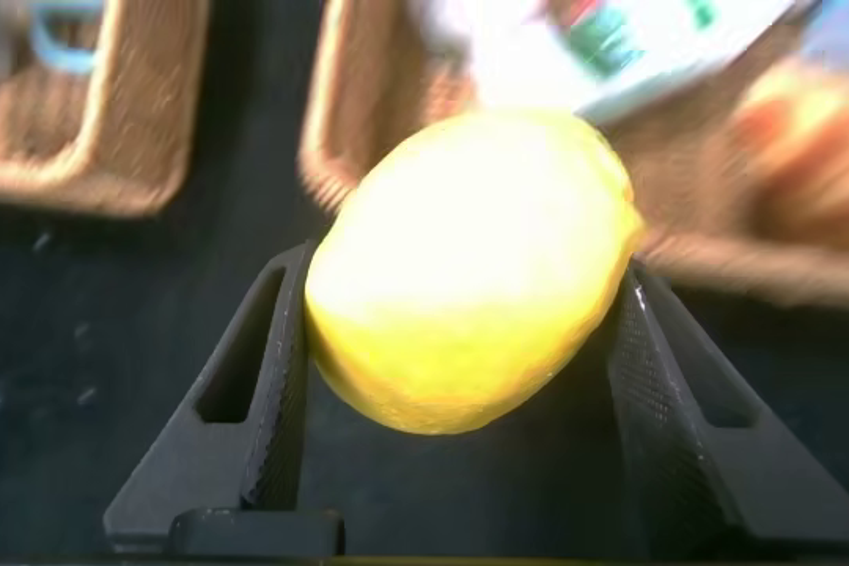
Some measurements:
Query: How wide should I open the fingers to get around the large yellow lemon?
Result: around 80 millimetres
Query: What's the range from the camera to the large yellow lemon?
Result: around 96 millimetres
